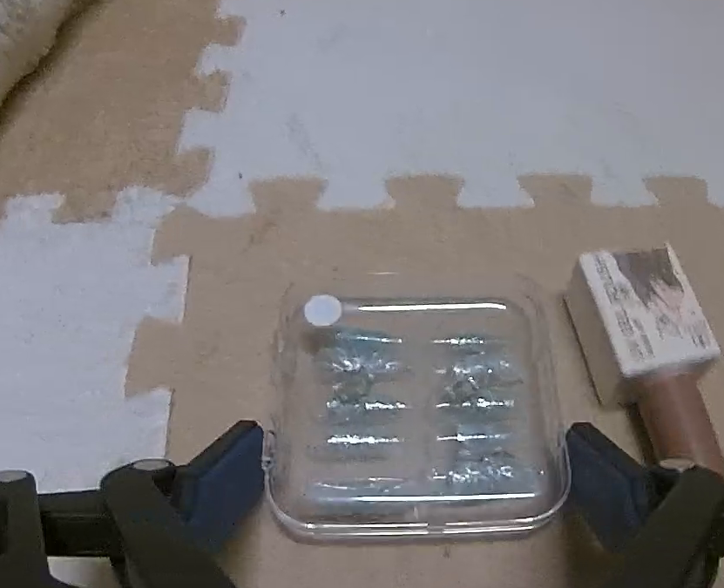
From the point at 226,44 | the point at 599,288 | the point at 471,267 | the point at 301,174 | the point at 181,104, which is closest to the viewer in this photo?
the point at 599,288

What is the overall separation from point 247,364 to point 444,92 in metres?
0.14

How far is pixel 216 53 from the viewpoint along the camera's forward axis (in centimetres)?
26.7

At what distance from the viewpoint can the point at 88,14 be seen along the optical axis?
296mm

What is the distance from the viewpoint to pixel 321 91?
0.819 feet

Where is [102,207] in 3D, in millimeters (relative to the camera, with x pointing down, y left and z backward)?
(-30, 93, -217)

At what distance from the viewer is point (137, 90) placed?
0.26 metres

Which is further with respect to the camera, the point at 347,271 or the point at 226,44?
the point at 226,44

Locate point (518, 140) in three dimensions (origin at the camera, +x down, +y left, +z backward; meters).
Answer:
(-0.057, -0.057, -0.230)

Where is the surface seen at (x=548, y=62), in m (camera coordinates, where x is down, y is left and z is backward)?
(-0.100, -0.079, -0.259)

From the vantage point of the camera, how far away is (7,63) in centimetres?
23.2

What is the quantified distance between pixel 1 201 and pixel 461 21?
0.21 meters

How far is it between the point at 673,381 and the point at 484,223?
0.270 feet

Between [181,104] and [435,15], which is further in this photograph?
[435,15]

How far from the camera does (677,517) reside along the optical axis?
0.08m

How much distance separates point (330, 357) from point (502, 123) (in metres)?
0.12

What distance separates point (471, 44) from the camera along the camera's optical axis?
266 mm

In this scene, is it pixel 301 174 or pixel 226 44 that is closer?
pixel 301 174

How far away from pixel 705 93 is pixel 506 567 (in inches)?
8.65

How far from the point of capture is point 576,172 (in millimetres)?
221

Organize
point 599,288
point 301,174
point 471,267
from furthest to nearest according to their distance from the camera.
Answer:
point 301,174 > point 471,267 > point 599,288

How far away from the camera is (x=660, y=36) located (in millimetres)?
274

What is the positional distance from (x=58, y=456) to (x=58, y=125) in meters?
0.14
